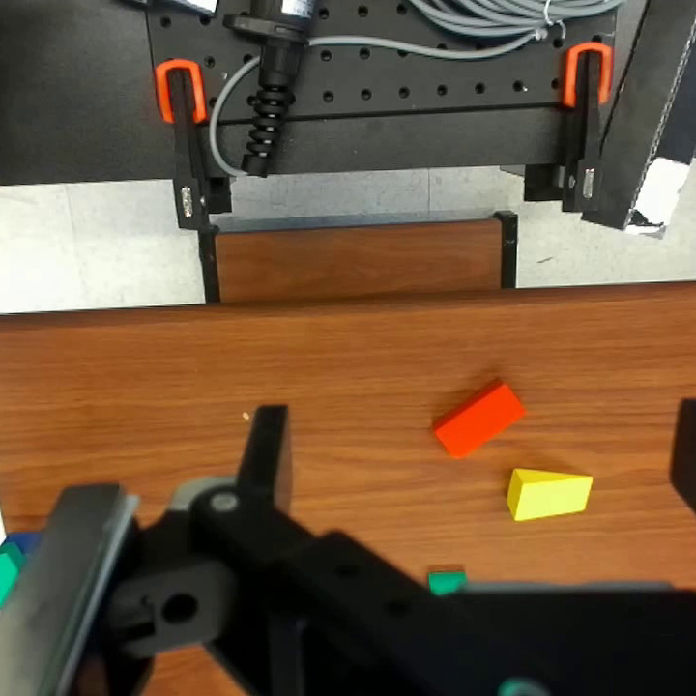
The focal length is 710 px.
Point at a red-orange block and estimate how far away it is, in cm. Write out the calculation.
Position in the image: (466, 428)
Edge pixels: (443, 444), (514, 395)
Apparent size = sqrt((514 - 443)^2 + (444 - 395)^2) = 86 px
Actual size ≈ 6.2 cm
Depth = focal length * actual size / apparent size = 710 * 6.2 / 86 = 51.2 cm
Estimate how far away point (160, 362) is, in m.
0.493
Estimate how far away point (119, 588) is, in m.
0.100
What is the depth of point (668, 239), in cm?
127.8
